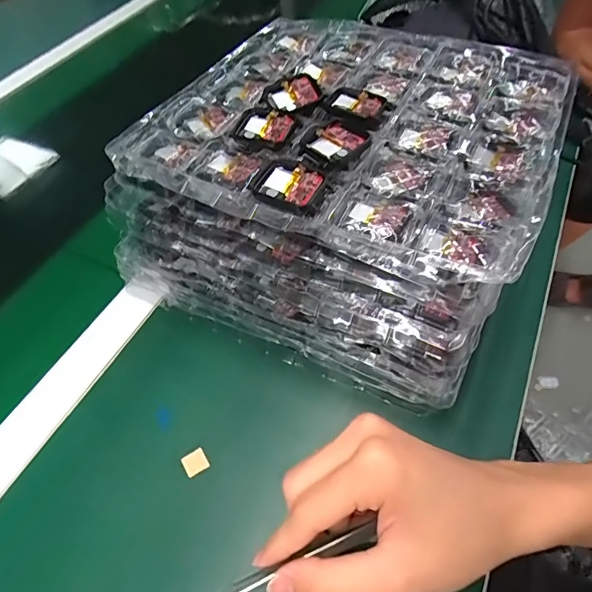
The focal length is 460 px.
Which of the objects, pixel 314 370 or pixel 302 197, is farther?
pixel 314 370

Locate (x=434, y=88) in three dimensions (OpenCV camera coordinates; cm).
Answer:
(11.2, -16.9, 37.0)

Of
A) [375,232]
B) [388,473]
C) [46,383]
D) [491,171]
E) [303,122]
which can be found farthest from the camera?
[46,383]

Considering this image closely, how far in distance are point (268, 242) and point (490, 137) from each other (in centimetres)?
17.8

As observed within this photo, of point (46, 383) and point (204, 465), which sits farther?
point (46, 383)

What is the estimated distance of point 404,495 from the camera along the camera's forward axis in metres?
0.231

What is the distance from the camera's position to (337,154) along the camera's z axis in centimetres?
31.2

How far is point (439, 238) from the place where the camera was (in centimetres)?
27.6

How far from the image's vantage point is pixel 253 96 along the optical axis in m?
0.385

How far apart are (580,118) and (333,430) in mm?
440

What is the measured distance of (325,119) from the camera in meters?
0.353

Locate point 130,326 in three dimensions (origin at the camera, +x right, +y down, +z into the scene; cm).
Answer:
(-14.6, 2.7, 40.6)

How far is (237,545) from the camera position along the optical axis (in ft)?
0.978

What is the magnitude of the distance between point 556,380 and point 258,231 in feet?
3.280

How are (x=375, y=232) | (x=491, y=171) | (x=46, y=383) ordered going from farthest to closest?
(x=46, y=383), (x=491, y=171), (x=375, y=232)

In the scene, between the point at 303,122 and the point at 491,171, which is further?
the point at 303,122

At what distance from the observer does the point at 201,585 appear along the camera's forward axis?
28.8 cm

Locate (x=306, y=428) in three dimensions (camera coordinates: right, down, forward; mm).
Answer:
(7, 94, 330)

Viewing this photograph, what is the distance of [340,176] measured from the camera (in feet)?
1.012

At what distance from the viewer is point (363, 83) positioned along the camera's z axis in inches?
15.04

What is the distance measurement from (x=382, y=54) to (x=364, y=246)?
9.13 inches

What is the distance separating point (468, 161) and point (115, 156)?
24.4 centimetres

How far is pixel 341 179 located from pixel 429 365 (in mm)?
136
